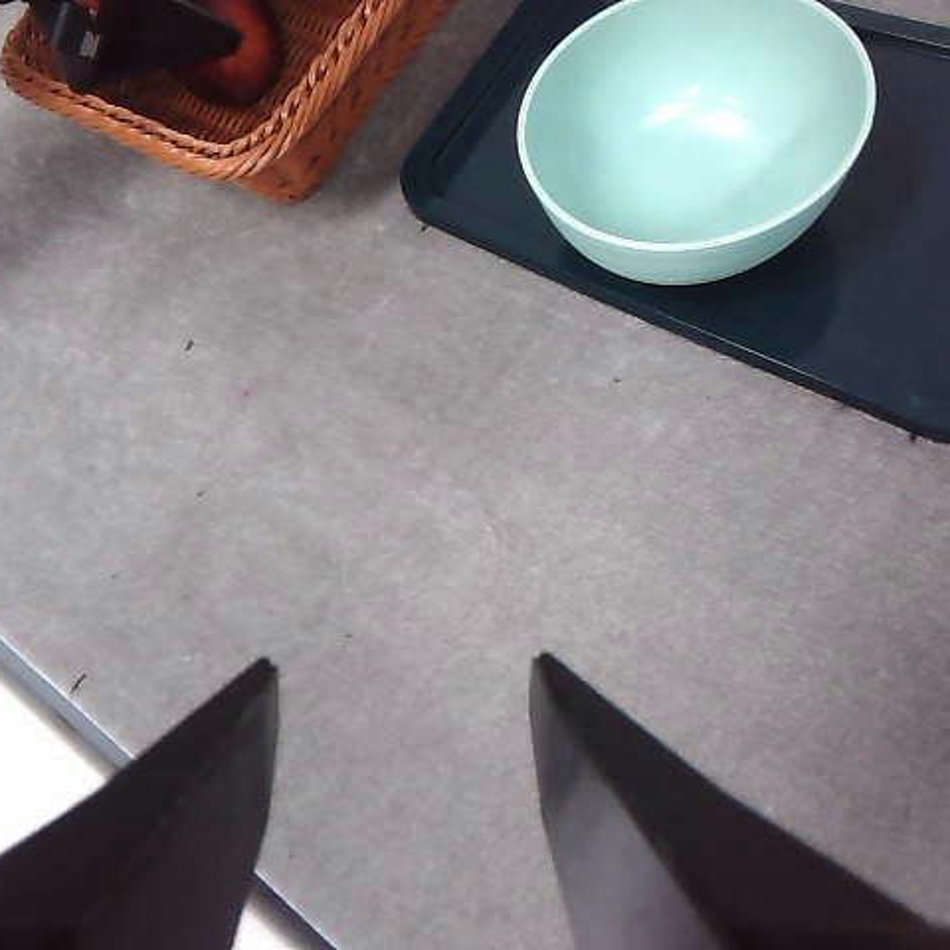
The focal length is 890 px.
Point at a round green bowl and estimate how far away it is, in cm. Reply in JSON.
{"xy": [689, 129], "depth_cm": 37.4}
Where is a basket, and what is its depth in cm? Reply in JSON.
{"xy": [276, 147], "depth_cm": 36.4}
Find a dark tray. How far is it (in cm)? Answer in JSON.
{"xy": [887, 311], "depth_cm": 32.5}
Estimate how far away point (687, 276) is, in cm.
32.3
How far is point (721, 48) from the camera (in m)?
0.35
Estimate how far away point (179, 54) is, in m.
0.42
